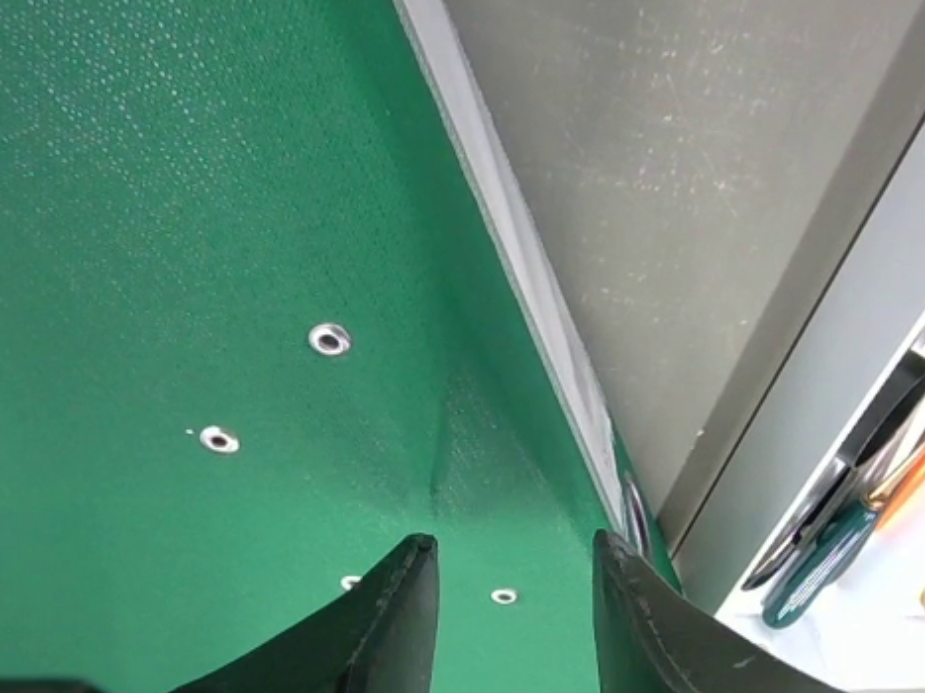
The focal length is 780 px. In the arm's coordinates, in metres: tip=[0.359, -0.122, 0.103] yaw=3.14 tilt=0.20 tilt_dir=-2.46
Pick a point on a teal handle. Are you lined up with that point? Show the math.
Teal handle: at (846, 533)
Going straight down, the gripper lands at: (504, 508)
Offset right in the picture: about 0.137 m
Offset up in the picture: about -0.107 m
Picture right, in the arm's axes = (cos(yaw), sin(yaw)) = (cos(3.14), sin(3.14)) = (-1.000, 0.002)
Picture up, in the arm's axes = (-sin(yaw), cos(yaw)) = (-0.002, -1.000)
Move = offset right * picture right + offset up * picture up = 0.137 * (-1.000, 0.002) + (-0.107) * (-0.002, -1.000) = (-0.137, 0.107) m
Target = tip + move = (0.359, -0.122) + (-0.137, 0.107) = (0.222, -0.015) m
Distance to move = sqrt((-0.137)^2 + 0.107^2) = 0.174 m
Lined up (within 0.02 m)? 0.174 >= 0.02, so no
